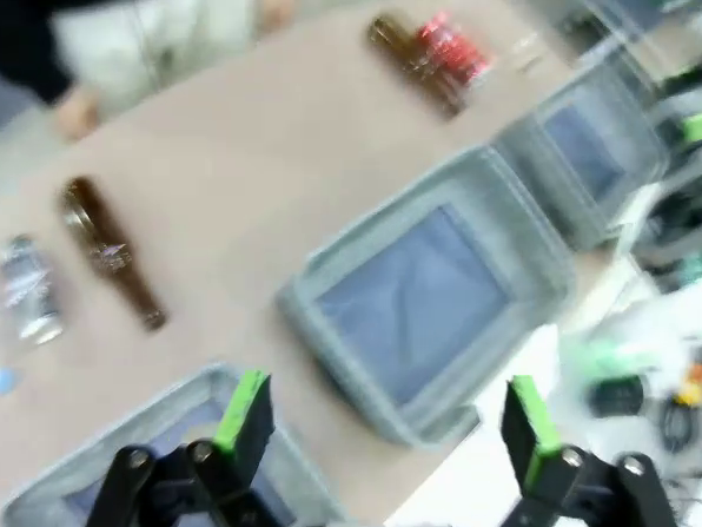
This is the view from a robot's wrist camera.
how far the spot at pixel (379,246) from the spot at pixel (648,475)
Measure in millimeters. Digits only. 431
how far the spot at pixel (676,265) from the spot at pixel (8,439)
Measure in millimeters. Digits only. 2462
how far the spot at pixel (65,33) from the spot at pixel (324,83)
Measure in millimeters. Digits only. 376
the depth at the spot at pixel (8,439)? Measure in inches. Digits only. 13.3
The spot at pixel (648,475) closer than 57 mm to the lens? no
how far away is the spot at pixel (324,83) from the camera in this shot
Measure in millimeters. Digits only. 567
